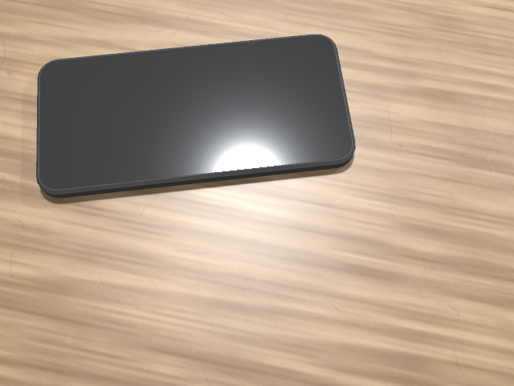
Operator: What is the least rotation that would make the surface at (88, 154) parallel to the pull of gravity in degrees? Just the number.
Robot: 90
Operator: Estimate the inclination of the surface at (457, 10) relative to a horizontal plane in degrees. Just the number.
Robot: 0
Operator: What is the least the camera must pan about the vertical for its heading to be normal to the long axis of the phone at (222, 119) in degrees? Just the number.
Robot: 7
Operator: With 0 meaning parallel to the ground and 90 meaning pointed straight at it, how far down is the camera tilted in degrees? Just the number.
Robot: 70
